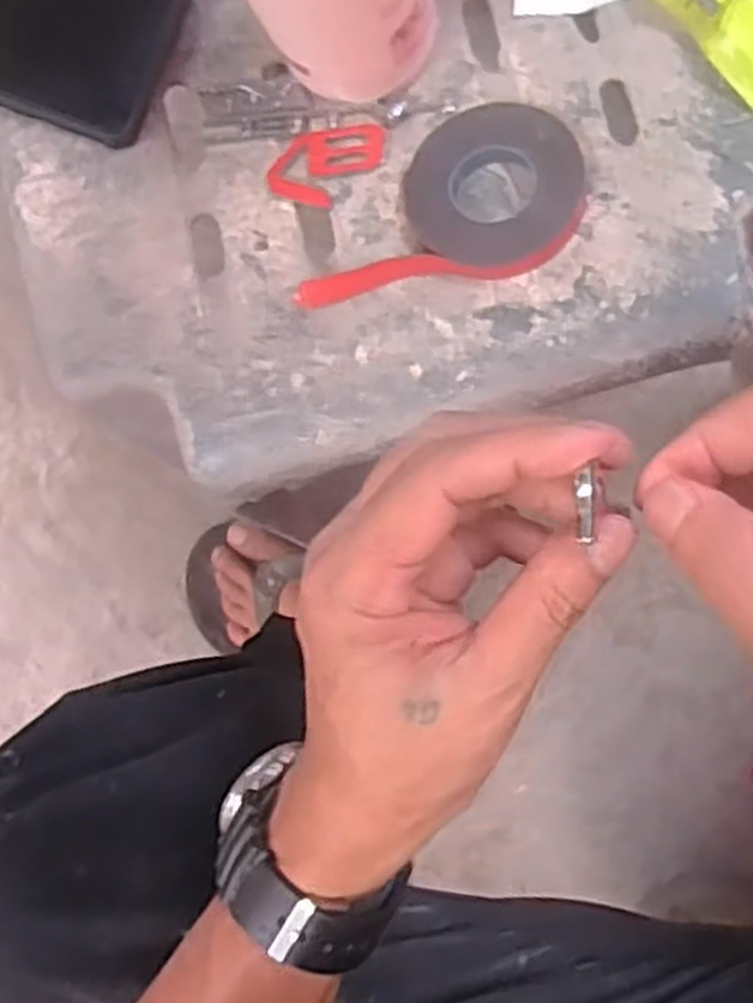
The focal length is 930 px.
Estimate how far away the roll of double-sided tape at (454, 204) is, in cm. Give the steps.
Endpoints: (305, 281), (570, 241)
Actual span ≈ 12.4 cm
Span in pixels = √((570 − 305)² + (281 − 241)²) = 268 px
Depth = focal length × actual span / span in pixels = 930 × 12.4 / 268 = 43.0 cm
